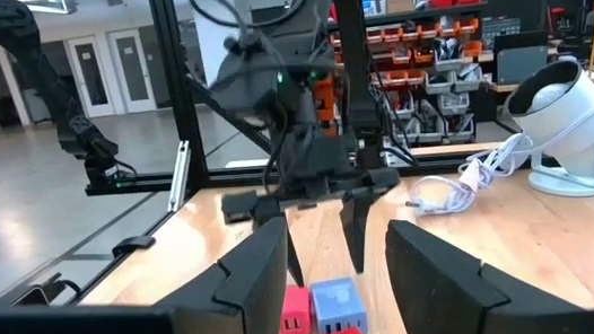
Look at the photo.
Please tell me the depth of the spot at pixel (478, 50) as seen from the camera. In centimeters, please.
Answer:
Roughly 201.4 centimeters.
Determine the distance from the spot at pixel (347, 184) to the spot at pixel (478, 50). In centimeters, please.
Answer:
Roughly 201.5 centimeters.
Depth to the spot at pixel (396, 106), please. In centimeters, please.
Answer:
Roughly 218.6 centimeters.
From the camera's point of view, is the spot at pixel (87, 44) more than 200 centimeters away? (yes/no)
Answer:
Yes.
